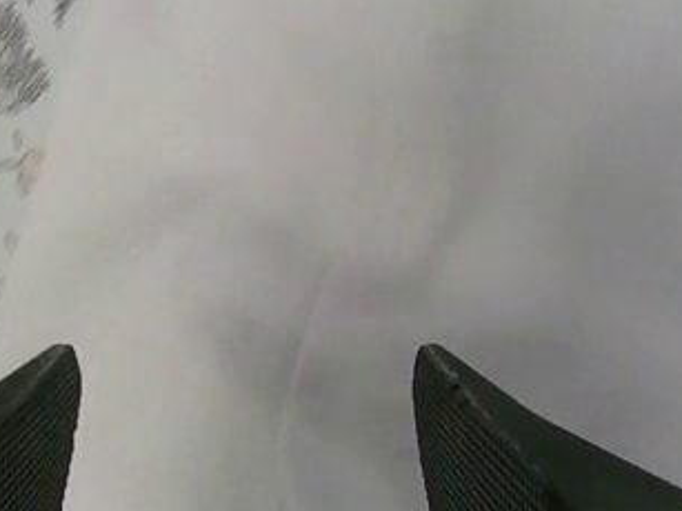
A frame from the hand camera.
**Question:** Quick one: depth of the point at x=485, y=5?
**Answer:** 19.3 cm.

**Question:** Where along the depth axis is the point at x=272, y=183, counting from the camera?
**Answer:** 21.2 cm.

**Question:** At what distance from the camera does the point at x=514, y=18 appear?
**Answer:** 19.2 cm.

